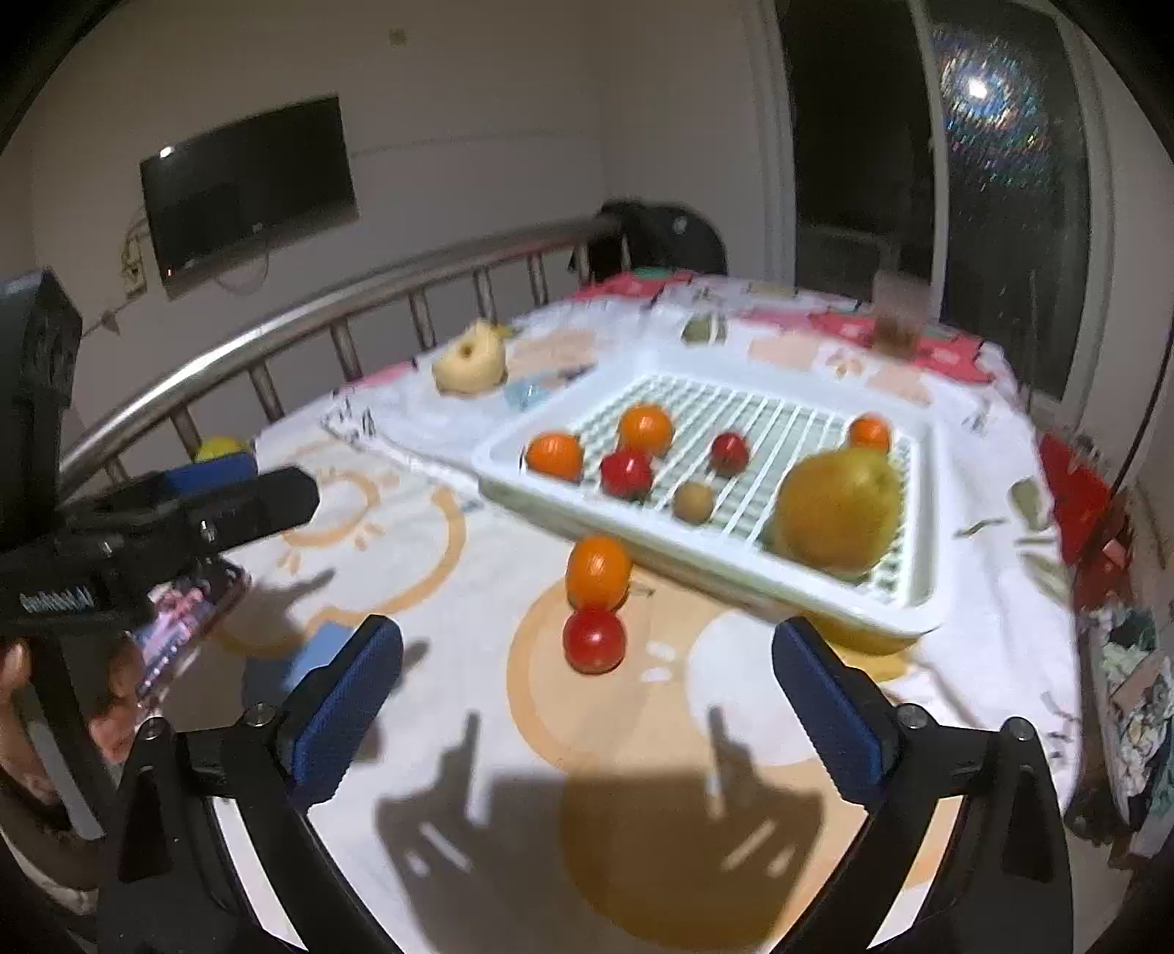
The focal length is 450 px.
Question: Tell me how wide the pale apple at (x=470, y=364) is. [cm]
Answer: 8.7 cm

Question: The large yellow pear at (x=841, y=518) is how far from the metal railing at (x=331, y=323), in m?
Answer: 0.681 m

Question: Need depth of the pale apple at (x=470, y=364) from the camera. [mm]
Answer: 456 mm

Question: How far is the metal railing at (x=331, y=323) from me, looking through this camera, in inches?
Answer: 22.4 in

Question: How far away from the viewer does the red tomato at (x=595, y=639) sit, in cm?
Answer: 19.9 cm

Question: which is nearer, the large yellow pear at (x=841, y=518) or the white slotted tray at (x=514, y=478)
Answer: The large yellow pear

